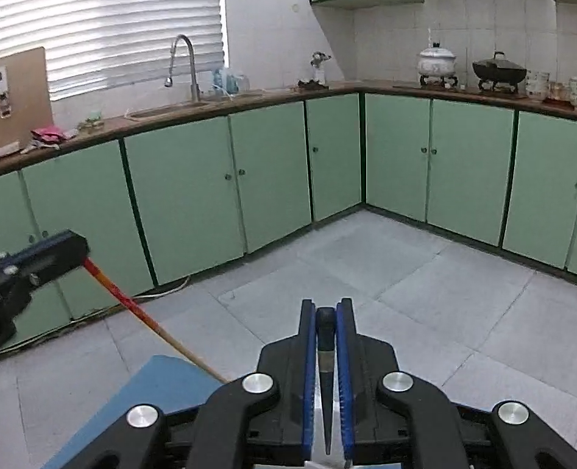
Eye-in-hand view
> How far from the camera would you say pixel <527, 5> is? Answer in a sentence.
The depth of pixel <527, 5> is 146.3 cm.
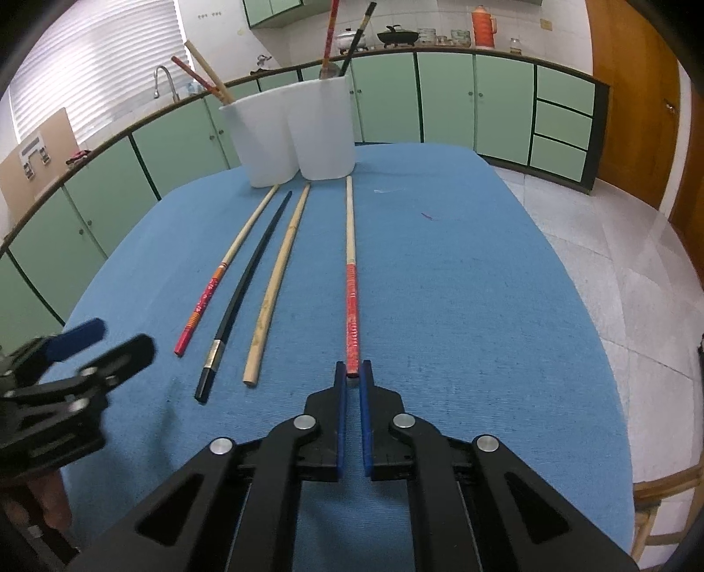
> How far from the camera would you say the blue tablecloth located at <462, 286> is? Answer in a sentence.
The depth of the blue tablecloth located at <462, 286> is 15.9 cm.
